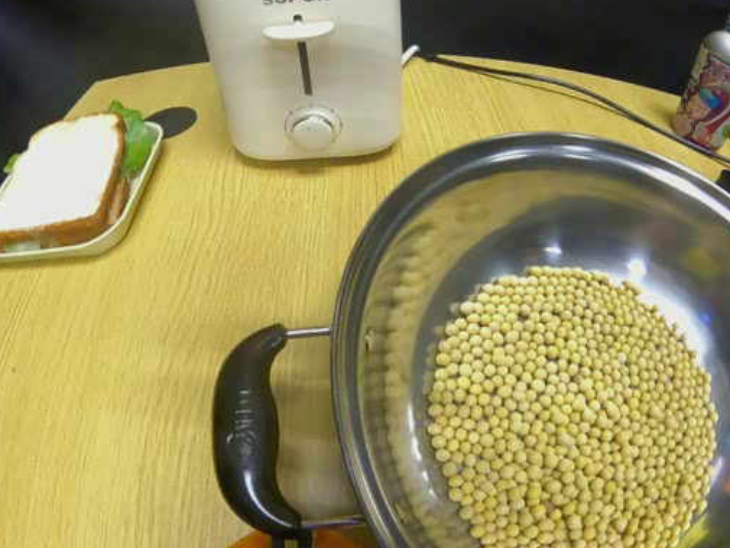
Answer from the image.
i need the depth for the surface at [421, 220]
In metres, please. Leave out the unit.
0.198
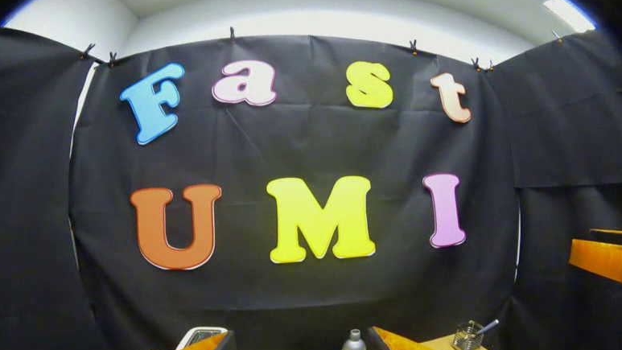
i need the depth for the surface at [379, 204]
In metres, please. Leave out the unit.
0.775
